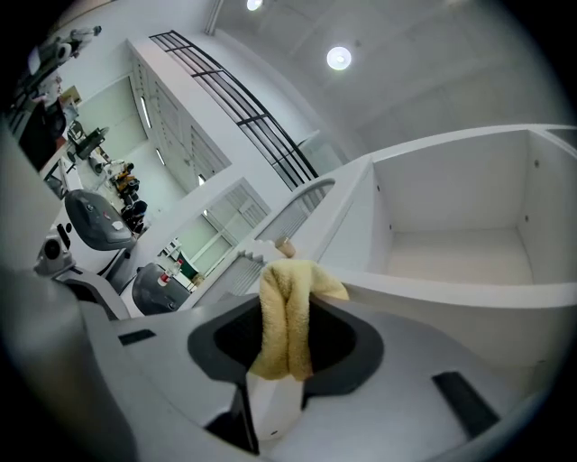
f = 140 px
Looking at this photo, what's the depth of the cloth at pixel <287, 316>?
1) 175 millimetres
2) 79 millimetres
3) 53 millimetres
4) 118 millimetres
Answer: 2
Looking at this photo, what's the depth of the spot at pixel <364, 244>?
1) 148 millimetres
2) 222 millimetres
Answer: 2
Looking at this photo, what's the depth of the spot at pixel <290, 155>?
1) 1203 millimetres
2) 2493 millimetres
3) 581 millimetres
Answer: 2
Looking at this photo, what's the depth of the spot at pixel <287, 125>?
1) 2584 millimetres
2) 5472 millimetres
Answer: 1
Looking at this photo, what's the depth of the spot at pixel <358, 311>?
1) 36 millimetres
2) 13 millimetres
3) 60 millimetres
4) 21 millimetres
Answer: 3
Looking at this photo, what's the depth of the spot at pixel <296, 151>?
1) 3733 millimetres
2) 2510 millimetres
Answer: 2
